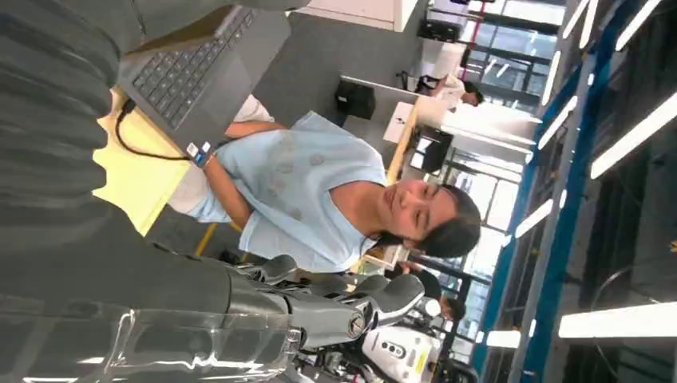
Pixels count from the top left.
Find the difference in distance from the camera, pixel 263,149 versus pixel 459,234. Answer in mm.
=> 197mm
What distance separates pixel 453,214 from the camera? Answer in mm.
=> 757mm
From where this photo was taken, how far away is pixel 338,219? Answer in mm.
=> 899mm
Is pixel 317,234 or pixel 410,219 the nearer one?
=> Pixel 410,219
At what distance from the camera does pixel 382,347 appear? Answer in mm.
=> 1818mm
